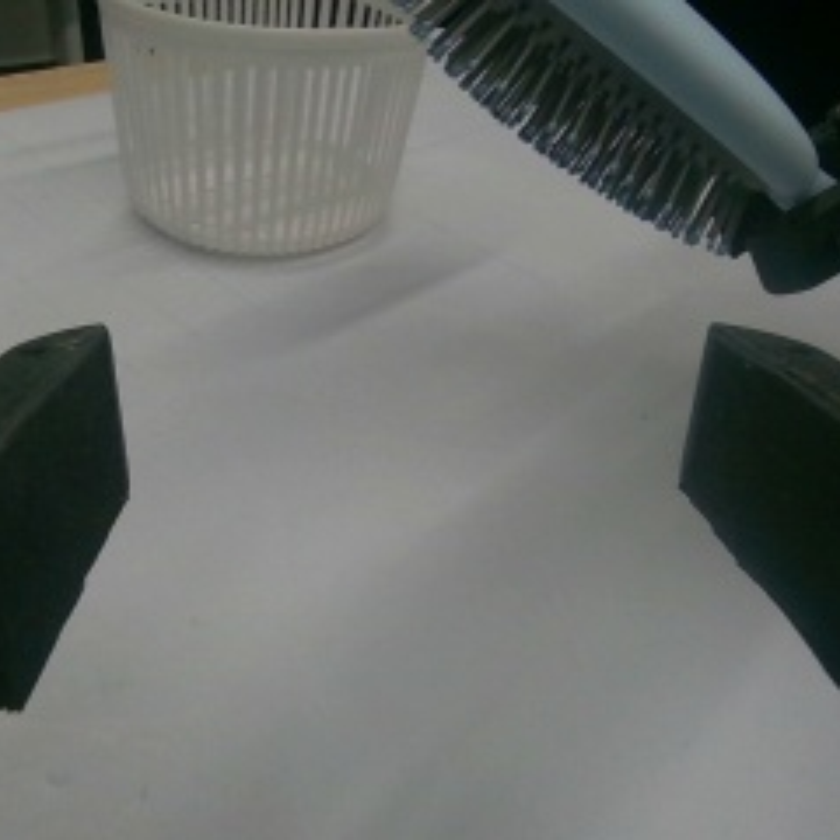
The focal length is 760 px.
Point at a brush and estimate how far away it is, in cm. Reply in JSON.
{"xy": [610, 78], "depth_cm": 18.3}
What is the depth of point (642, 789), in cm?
17.8
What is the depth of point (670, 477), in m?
0.265
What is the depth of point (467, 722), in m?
0.184
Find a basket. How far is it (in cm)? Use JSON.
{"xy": [267, 85], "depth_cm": 27.5}
